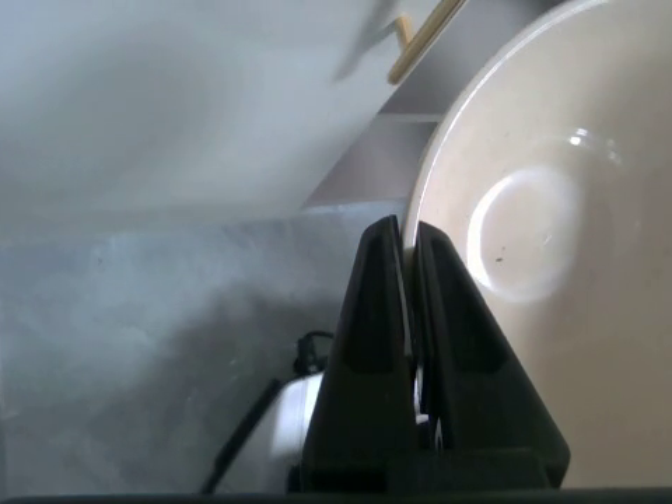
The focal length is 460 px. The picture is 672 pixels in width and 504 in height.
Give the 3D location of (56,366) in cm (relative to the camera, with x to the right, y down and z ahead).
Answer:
(-40.6, 16.7, 68.7)

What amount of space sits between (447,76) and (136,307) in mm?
573

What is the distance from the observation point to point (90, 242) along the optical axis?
0.732 metres

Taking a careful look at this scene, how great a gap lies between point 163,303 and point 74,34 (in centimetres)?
54.7

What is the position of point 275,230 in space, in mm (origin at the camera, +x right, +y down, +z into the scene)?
(-111, -40, 853)

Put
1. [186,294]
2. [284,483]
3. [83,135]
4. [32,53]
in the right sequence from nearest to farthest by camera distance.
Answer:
[32,53] → [83,135] → [284,483] → [186,294]

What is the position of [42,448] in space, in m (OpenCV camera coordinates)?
(-0.414, 0.279, 0.666)

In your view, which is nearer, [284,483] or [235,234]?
[284,483]

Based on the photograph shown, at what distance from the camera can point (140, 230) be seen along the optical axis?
27.08 inches

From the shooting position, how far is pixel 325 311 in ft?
2.800

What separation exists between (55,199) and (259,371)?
0.423 meters

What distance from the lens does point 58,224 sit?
1.909ft

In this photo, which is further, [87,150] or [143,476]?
[143,476]

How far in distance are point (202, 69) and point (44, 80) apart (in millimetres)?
97

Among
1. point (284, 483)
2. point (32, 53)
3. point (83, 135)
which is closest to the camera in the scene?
point (32, 53)

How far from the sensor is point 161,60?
0.991 feet

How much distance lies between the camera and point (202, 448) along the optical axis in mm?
734

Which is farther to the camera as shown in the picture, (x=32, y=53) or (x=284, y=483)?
(x=284, y=483)

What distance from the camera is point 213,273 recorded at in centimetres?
79.2

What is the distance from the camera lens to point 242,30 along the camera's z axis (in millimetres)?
285

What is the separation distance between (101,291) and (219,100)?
486 millimetres

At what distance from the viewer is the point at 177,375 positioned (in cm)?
74.1

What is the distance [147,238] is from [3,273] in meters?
0.196
